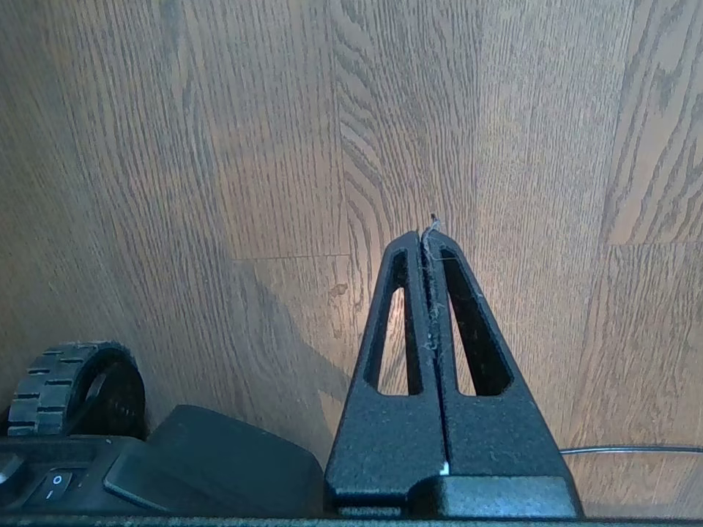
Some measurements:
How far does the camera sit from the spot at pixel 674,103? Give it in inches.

15.7 in

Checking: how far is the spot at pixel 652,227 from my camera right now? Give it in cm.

44.2 cm

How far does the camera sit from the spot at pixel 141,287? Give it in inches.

20.6 in

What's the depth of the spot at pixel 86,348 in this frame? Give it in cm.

48.8 cm

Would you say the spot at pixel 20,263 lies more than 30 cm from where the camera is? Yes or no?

yes

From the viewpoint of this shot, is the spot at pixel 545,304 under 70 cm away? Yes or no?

yes

